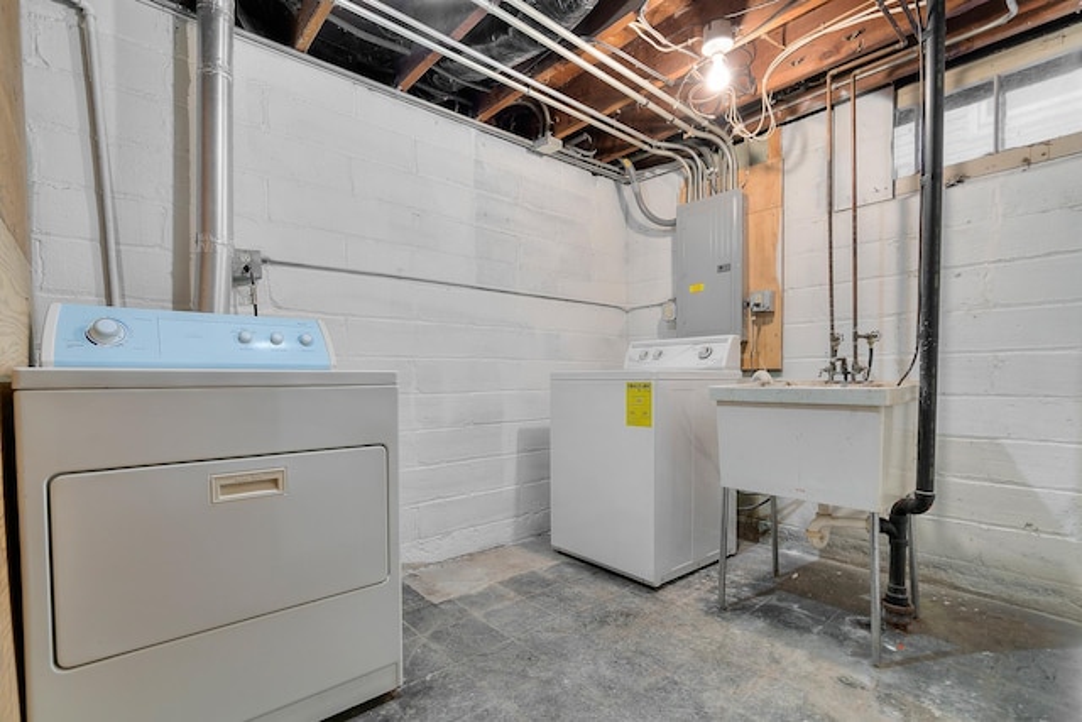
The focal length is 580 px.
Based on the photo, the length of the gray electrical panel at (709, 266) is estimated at 0.67 meters.
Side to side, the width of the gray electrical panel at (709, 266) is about 0.34 meters.
